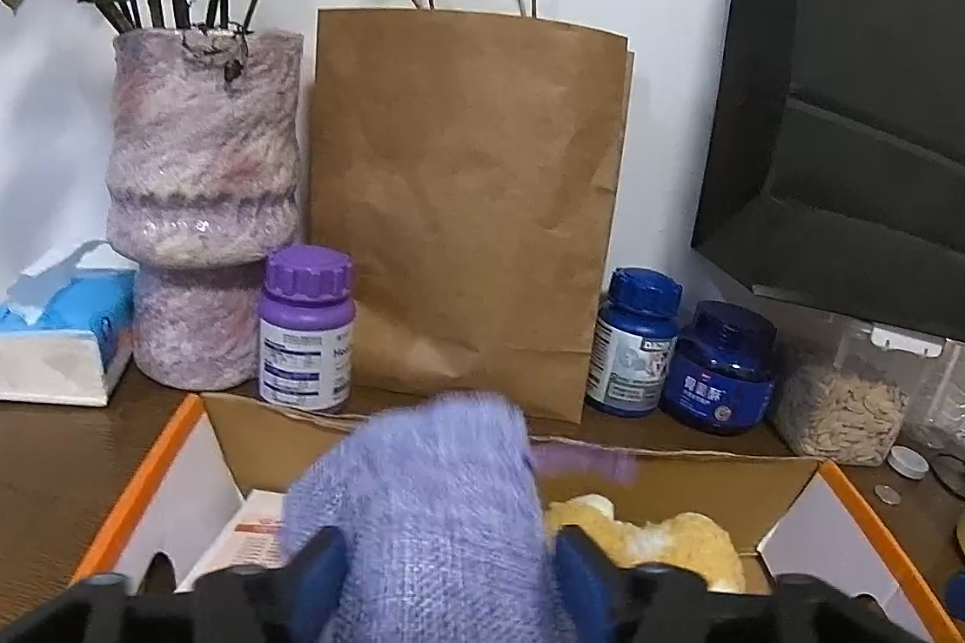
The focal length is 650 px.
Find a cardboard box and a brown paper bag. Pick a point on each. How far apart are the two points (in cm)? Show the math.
Cardboard box: at (792, 515), depth ≈ 31.8 cm
Brown paper bag: at (467, 138), depth ≈ 38.4 cm
Difference across the image ≈ 28.6 cm
Depth difference = 38.4 - 31.8 = 6.6 cm
Distance = sqrt(difference across the image^2 + depth difference^2) = sqrt(28.6^2 + 6.6^2) = 29.4 cm
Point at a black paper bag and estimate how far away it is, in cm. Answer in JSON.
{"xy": [888, 126], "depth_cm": 32.6}
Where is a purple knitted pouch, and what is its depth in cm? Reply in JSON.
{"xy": [448, 621], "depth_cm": 12.3}
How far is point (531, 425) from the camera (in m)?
0.45
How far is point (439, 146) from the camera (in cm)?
38.8
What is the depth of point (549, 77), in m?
0.36
